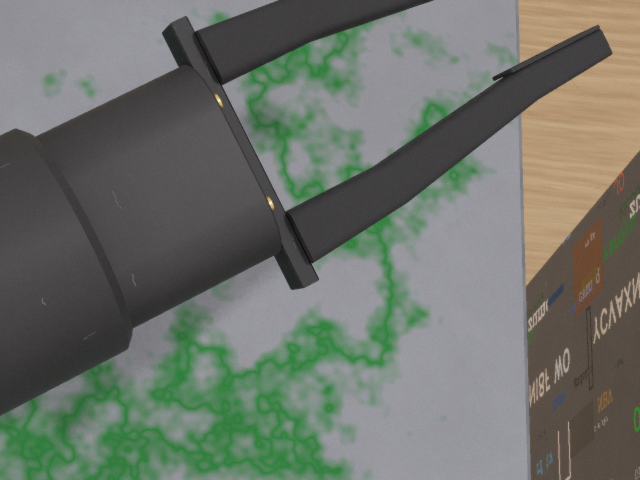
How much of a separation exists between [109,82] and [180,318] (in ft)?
0.344

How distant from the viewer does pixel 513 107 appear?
1.919ft

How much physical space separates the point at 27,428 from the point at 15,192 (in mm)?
195

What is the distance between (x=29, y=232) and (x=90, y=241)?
1.7 centimetres

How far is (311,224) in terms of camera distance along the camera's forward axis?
1.851ft

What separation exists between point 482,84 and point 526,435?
0.508 feet

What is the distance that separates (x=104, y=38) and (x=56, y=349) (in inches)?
10.43

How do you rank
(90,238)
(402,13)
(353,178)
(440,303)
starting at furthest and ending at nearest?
(402,13) > (440,303) > (353,178) > (90,238)

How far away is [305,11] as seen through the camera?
1.868 ft

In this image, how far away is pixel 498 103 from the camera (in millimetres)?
584

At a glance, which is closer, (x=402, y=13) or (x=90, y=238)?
(x=90, y=238)

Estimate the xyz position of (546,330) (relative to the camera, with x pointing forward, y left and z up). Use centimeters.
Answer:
(130.3, -15.7, -6.3)

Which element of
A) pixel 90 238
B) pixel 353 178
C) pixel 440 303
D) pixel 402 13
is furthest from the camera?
pixel 402 13

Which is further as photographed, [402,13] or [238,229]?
[402,13]

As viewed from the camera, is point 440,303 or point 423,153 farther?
point 440,303

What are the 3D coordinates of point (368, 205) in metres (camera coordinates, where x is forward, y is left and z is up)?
(0.570, -0.015, 0.010)

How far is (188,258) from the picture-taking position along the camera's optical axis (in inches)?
21.56

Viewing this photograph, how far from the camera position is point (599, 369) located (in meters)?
1.187

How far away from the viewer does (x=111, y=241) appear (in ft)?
1.776

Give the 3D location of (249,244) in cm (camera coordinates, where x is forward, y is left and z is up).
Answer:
(55.5, 2.1, -0.1)

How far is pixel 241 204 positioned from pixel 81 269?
5.5 centimetres

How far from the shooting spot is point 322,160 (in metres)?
0.767

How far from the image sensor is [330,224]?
1.857 ft
